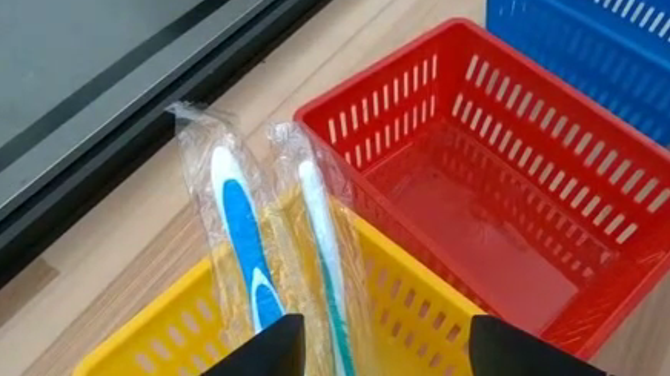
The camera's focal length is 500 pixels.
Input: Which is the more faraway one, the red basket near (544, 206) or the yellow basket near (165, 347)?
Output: red basket
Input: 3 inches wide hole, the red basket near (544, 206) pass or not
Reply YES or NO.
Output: NO.
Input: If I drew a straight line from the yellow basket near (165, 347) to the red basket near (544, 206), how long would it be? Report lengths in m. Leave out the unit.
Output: 0.199
